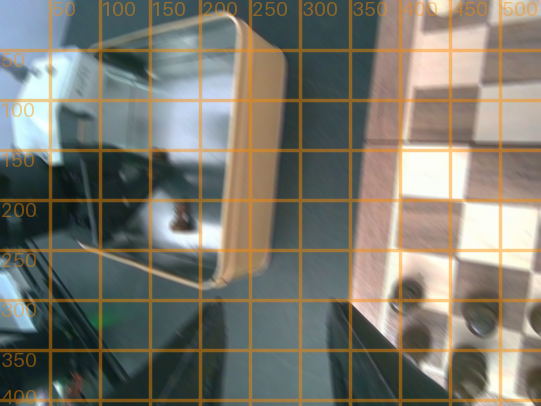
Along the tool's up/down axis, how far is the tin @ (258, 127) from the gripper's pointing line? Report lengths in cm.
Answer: up by 2.0
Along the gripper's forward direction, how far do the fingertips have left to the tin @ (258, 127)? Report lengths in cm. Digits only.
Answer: 15.6
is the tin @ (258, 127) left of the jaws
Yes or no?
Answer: yes
